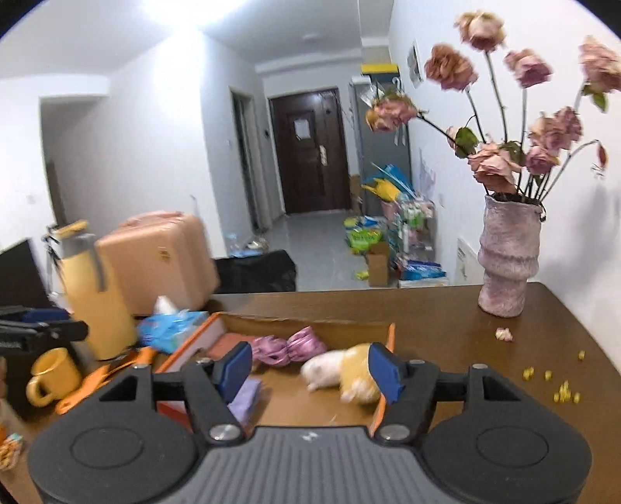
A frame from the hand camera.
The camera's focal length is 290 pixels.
<question>Is point (359, 339) more than 0.2 m from where the picture was taken?</question>
<answer>yep</answer>
<question>Need depth of point (378, 190) from the camera. Round it.</question>
<answer>2.6 m</answer>
<question>Please determine how far apart point (338, 297) and point (359, 339) are. Round it.</question>
<answer>0.2 m</answer>
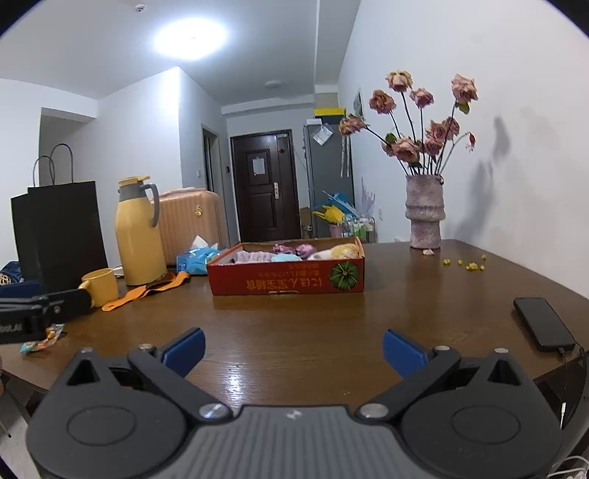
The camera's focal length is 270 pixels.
<question>Is point (135, 153) more than 2 m from where the picture was taken?</question>
<answer>yep</answer>
<question>Need depth of point (324, 354) from the camera. Round it.</question>
<answer>0.3 m</answer>
<question>Please determine how far apart point (187, 220) and point (250, 157) are. Round it.</question>
<answer>4.5 m</answer>
